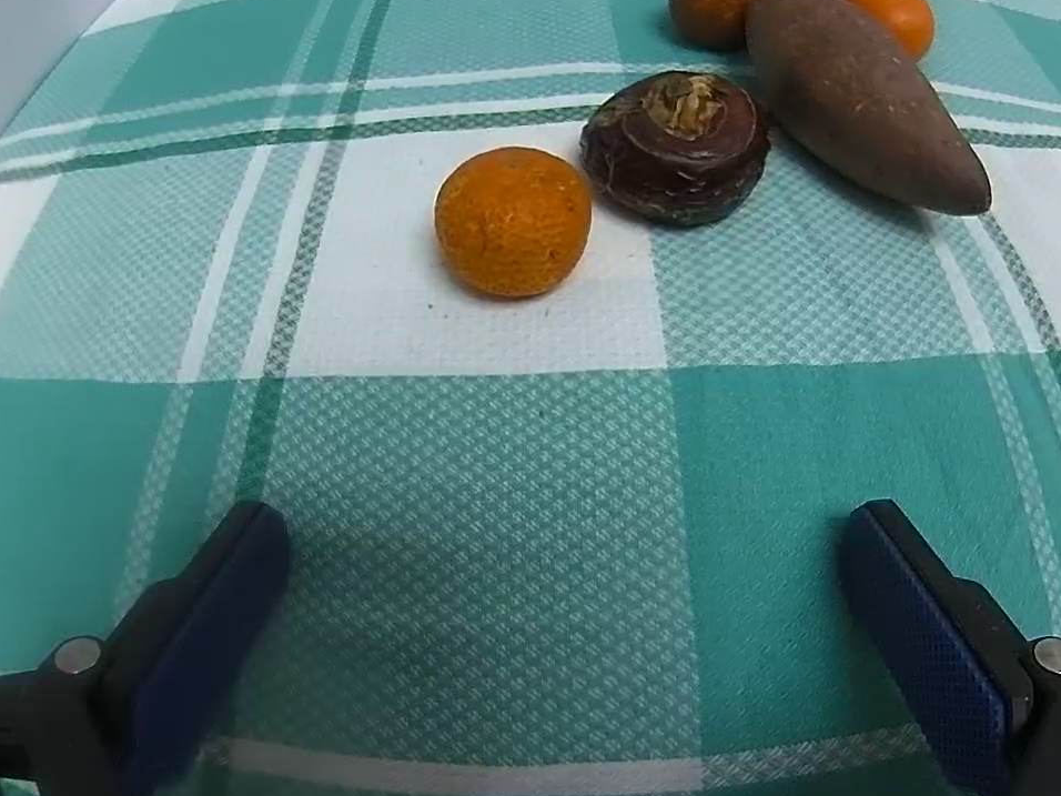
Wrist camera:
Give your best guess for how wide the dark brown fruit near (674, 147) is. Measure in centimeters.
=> 3.8
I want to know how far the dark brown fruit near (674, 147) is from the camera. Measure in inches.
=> 5.5
